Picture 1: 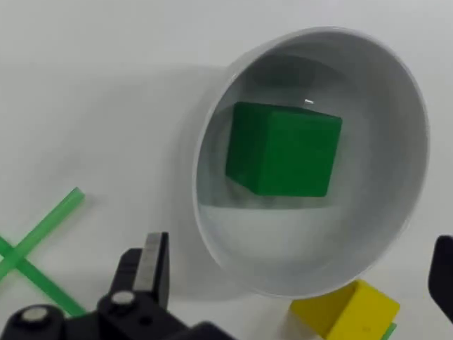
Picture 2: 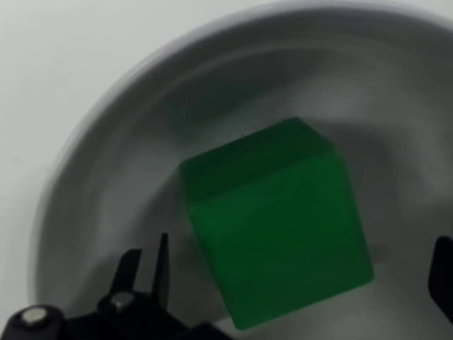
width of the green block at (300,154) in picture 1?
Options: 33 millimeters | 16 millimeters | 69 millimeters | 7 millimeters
69 millimeters

